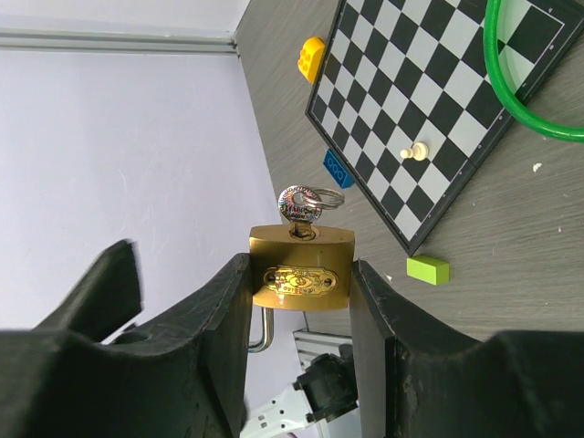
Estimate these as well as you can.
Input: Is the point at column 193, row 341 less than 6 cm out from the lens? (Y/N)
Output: N.
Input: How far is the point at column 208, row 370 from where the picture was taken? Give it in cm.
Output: 7.3 cm.
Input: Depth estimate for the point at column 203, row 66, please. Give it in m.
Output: 0.974 m.
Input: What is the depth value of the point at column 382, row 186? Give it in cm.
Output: 53.6 cm.
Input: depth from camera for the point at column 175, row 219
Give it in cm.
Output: 87.6 cm.
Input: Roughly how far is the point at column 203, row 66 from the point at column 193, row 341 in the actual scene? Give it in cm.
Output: 100.6 cm.
